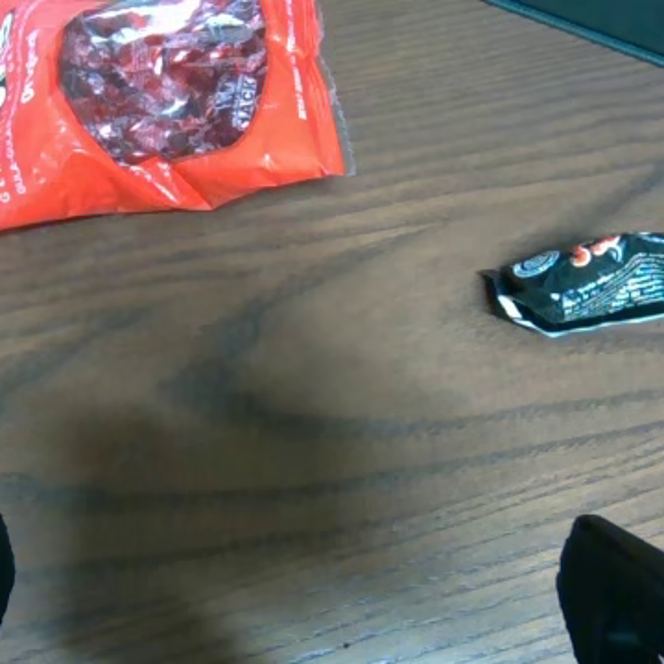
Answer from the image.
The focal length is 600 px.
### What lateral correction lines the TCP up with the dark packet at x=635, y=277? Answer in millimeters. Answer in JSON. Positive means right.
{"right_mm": 117}

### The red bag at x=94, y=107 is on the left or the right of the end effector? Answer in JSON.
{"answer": "left"}

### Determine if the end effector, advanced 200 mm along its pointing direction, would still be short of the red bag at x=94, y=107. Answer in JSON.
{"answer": false}

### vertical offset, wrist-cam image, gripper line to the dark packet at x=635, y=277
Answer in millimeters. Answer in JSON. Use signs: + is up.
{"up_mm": 3}

